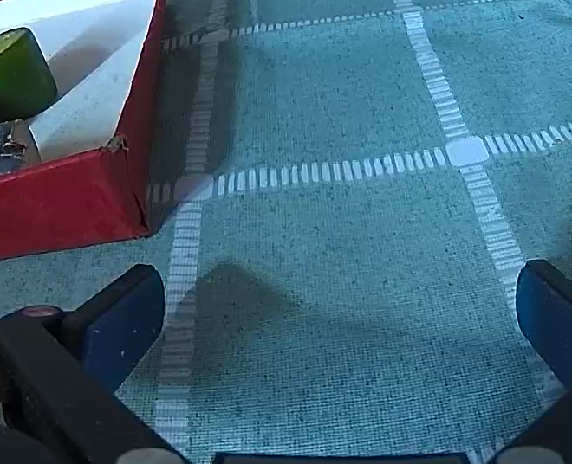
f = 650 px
The camera is separated from the surface at (63, 125) by 24.5 cm.
The surface at (258, 356) has a depth from the camera of 16.1 cm.
The distance between the camera and the surface at (86, 187) comes out to 17.7 cm.
From where the picture was taken, the surface at (28, 322) is about 9.2 cm away.
The actual distance between the surface at (258, 356) and the surface at (28, 322) is close to 7.8 cm.
